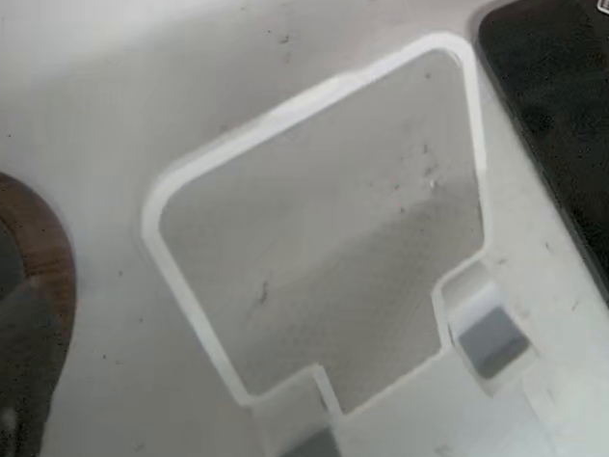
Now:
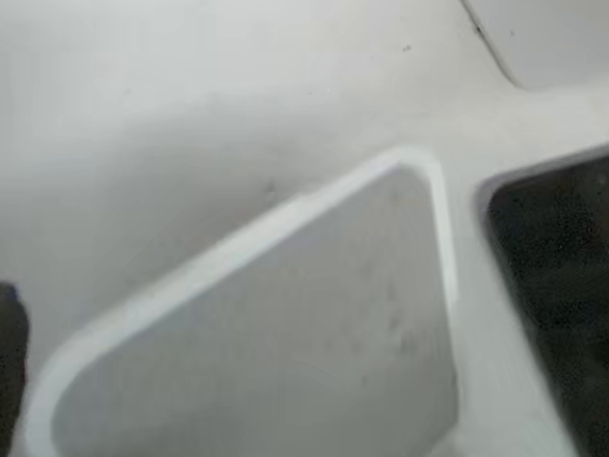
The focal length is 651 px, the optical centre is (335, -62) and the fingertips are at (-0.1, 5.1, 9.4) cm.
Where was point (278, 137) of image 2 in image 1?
out of view
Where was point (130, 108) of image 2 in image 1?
out of view
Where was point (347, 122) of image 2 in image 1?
out of view
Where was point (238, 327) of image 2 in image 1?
[297, 164]
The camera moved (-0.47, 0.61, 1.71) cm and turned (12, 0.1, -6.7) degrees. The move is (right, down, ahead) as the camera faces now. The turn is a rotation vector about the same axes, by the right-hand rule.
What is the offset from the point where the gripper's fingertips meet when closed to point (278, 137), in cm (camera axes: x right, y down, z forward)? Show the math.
Match in image 1: out of view, so can't triangulate
Estimated depth ≈ 23.8 cm
Right of the camera ≈ -2.1 cm
Down from the camera ≈ 6.8 cm
From the fingertips = (right, down, depth) − fingertips = (-2.1, 6.8, 23.8) − (-0.1, 5.1, 9.4) = (-2.0, 1.7, 14.4) cm
If I closed now, would that point be between the fingertips? no
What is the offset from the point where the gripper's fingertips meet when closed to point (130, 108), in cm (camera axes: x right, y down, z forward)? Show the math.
Match in image 1: out of view, so can't triangulate
Estimated depth ≈ 24.3 cm
Right of the camera ≈ -7.7 cm
Down from the camera ≈ 5.9 cm
From the fingertips = (right, down, depth) − fingertips = (-7.7, 5.9, 24.3) − (-0.1, 5.1, 9.4) = (-7.6, 0.8, 14.9) cm
If I closed now, would that point be between the fingertips? no
